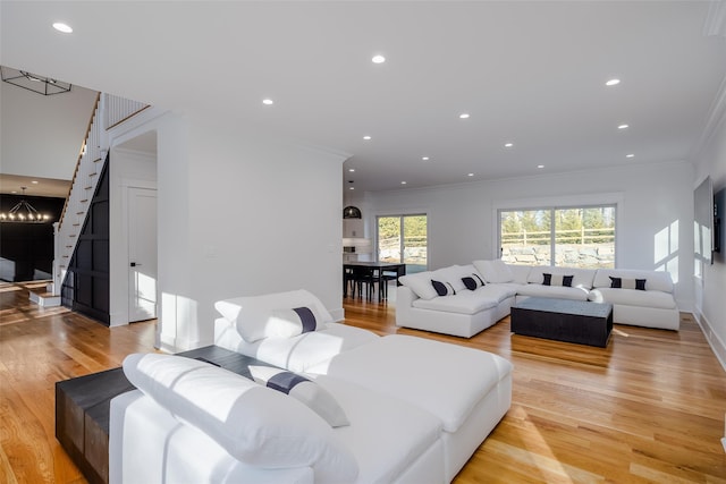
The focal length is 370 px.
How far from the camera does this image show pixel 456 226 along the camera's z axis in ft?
29.6

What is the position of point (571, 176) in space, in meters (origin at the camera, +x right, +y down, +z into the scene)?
(4.17, -1.32, 7.40)

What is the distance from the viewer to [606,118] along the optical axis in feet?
13.4

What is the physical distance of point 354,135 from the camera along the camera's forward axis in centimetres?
473

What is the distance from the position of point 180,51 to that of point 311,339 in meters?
2.31

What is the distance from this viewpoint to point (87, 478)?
76.3 inches

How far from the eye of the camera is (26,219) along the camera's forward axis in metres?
9.91

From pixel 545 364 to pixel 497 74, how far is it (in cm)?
281

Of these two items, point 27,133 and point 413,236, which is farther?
point 413,236

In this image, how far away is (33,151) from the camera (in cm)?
729

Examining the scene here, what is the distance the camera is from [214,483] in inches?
43.9

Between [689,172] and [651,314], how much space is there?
2884 millimetres

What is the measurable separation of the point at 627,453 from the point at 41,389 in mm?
4384

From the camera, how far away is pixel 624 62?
2.81 meters

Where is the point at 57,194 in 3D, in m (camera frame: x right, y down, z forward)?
(-8.43, -1.31, 10.20)

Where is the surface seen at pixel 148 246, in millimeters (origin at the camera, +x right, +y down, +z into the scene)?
(-3292, 69, 5664)

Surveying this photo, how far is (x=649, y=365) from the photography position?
12.1ft

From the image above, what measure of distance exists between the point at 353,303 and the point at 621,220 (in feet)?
17.2

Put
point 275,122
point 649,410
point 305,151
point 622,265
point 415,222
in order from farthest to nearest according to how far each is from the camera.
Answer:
point 415,222 → point 622,265 → point 305,151 → point 275,122 → point 649,410

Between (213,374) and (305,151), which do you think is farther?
(305,151)

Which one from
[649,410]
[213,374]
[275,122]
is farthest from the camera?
[275,122]

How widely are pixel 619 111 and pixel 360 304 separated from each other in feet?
16.4
